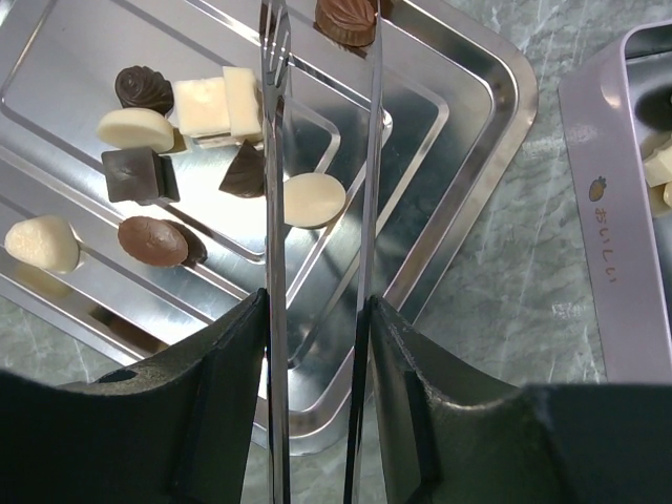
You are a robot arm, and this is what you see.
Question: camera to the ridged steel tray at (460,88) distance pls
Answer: 0.230 metres.

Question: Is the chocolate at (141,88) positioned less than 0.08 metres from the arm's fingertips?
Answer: Nope.

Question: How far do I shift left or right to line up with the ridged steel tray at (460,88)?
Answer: 0.075 metres to the right.

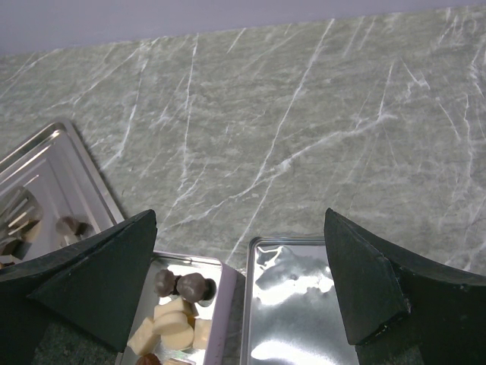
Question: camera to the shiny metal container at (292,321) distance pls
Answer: 0.300 metres.

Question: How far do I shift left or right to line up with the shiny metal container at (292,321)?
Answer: 0.049 metres to the right.

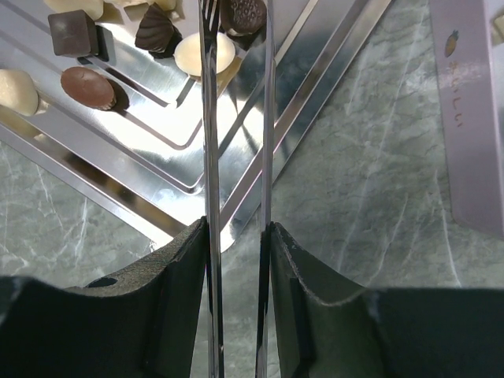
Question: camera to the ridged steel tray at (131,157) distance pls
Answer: 0.230 metres.

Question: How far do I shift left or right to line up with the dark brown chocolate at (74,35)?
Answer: 0.114 metres to the left.

